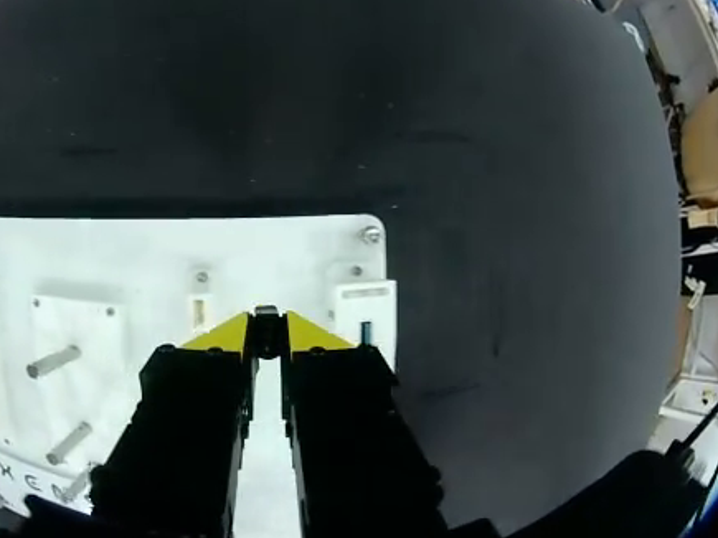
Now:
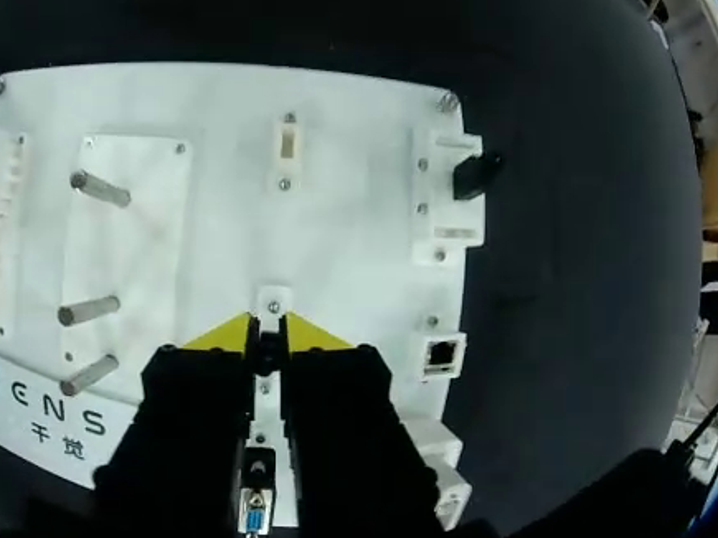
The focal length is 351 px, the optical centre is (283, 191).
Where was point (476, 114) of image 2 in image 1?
[406, 228]
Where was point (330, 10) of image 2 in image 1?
[243, 130]
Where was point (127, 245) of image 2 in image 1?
[88, 388]
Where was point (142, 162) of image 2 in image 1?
[82, 323]
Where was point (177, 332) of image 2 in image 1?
hidden
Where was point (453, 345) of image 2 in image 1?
hidden
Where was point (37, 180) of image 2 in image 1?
[4, 326]
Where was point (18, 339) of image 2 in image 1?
[22, 447]
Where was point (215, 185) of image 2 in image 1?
[149, 339]
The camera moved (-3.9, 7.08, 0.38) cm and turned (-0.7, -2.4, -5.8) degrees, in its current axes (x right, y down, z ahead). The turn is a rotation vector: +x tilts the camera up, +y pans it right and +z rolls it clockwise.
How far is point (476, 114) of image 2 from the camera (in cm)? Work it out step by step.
Match in image 1: (406, 228)
Lens distortion: too large to triangulate
Depth ≈ 18.1 cm
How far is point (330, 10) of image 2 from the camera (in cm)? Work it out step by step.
Match in image 1: (243, 130)
Lens distortion: too large to triangulate
Depth ≈ 18.9 cm
